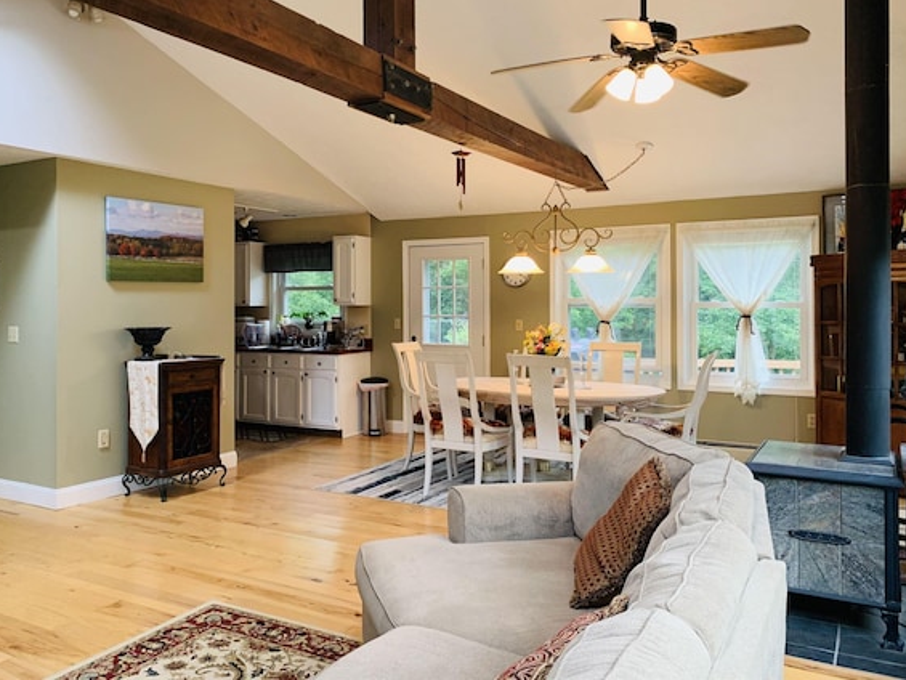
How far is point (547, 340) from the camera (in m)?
5.33
